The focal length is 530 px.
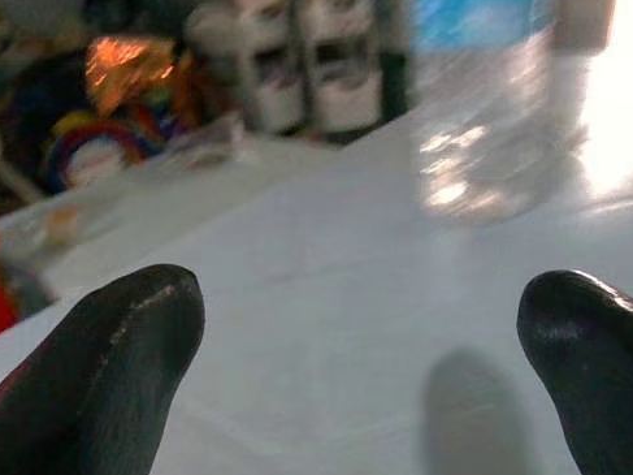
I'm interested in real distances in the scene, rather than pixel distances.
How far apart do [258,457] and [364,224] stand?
18.3 centimetres

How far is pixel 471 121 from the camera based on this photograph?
0.28 m

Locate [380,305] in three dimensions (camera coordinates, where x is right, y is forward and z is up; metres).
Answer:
(0.031, 0.253, -0.033)

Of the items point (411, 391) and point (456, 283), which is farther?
point (456, 283)

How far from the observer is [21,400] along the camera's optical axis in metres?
0.06

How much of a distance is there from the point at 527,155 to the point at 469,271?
7.9cm

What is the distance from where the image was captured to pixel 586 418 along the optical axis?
7.9cm

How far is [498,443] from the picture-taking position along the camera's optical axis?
17.4 centimetres

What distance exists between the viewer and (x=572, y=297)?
84mm

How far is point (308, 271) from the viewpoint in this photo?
291mm

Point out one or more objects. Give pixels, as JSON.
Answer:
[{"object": "water bottle", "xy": [482, 85]}]

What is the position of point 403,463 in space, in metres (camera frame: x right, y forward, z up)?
(0.029, 0.171, -0.075)

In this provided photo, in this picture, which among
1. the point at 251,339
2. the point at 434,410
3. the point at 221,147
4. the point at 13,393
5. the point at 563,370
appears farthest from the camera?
the point at 221,147

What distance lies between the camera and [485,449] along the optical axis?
0.565ft

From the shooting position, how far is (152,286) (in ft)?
0.28

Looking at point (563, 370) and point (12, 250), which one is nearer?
point (563, 370)

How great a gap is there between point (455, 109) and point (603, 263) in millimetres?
110

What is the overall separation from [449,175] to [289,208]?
0.12 meters
